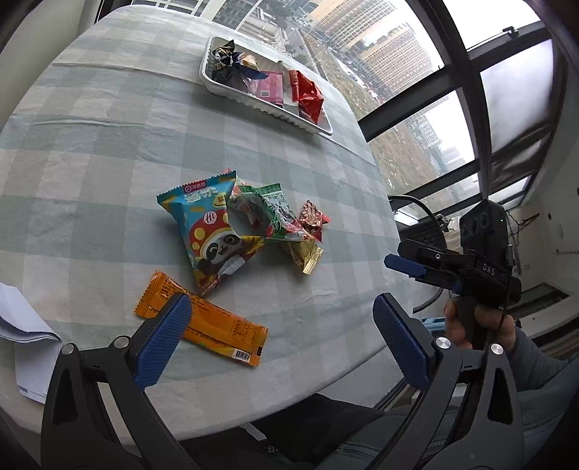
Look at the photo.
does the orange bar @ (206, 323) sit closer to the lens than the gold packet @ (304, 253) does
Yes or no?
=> Yes
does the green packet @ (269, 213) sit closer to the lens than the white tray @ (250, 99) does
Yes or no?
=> Yes
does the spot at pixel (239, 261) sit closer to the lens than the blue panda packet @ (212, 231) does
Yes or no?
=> No
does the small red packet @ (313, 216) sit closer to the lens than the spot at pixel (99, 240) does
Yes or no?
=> No
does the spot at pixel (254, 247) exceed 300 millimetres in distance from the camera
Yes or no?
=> No
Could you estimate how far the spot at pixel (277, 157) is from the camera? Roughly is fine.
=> 33 centimetres
